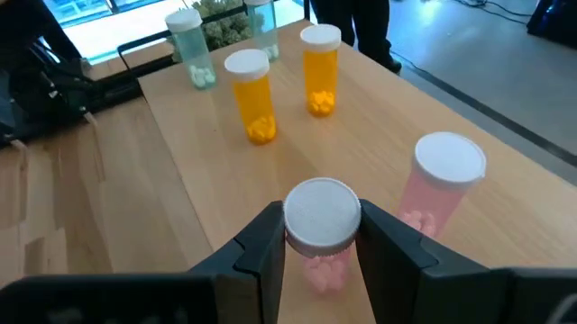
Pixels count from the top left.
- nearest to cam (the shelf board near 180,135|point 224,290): point 224,290
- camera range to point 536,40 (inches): 82.0
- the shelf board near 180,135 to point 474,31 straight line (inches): 105.4
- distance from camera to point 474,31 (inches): 87.7
